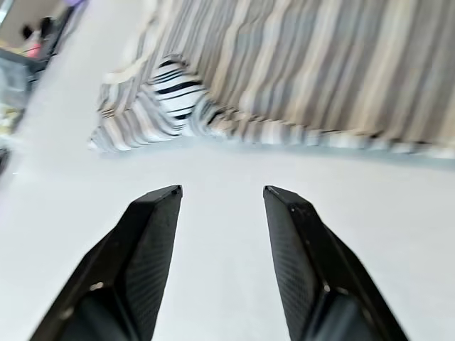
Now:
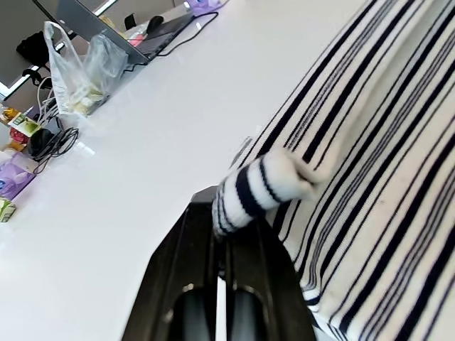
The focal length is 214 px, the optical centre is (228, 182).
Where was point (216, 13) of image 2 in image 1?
[87, 0]
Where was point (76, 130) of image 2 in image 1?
[9, 149]
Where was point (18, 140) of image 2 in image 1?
out of view
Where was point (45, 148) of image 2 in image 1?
out of view
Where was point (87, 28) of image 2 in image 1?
out of view
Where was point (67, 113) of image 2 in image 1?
out of view
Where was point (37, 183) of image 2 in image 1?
out of view
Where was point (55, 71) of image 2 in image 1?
out of view
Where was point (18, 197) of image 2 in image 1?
out of view
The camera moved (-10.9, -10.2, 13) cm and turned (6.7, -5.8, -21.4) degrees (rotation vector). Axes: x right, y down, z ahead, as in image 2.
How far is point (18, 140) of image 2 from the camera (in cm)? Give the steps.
In image 1: out of view, so can't triangulate
Depth ≈ 75.3 cm
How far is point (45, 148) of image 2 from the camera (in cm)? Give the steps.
In image 1: out of view, so can't triangulate
Depth ≈ 59.9 cm
